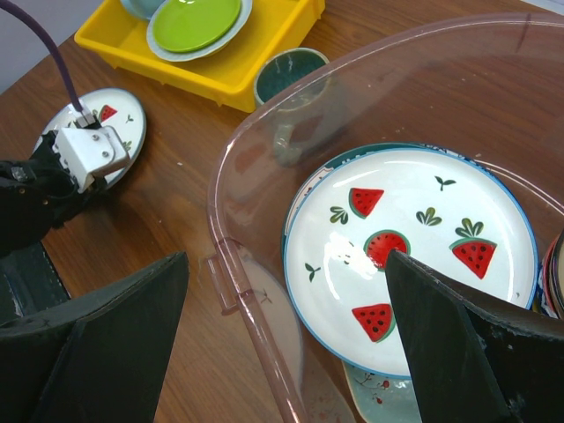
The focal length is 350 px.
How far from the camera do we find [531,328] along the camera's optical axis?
0.214 ft

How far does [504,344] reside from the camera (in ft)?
0.222

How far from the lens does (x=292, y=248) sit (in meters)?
0.334

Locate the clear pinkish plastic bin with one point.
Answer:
(235, 264)

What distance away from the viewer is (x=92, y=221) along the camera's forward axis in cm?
49.5

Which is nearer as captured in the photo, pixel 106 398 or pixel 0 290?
pixel 106 398

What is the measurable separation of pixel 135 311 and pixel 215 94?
43.2cm

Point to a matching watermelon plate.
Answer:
(410, 256)

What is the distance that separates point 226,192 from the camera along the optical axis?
0.271m

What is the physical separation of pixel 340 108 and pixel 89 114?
0.840 ft

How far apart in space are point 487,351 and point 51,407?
0.090 m

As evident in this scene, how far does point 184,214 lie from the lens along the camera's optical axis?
0.459 meters

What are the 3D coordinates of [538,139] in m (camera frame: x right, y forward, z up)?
(0.234, 0.320, 0.072)

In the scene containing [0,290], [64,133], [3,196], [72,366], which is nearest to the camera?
[72,366]

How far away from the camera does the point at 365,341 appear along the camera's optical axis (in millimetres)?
282

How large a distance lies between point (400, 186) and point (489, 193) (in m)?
0.075

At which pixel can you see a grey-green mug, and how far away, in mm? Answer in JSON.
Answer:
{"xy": [286, 75], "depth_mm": 425}

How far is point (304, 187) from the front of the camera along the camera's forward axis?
0.355 m

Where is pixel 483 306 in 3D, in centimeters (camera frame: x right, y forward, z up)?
(4.8, 8.4, -2.2)

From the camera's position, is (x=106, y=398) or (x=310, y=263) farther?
(x=310, y=263)
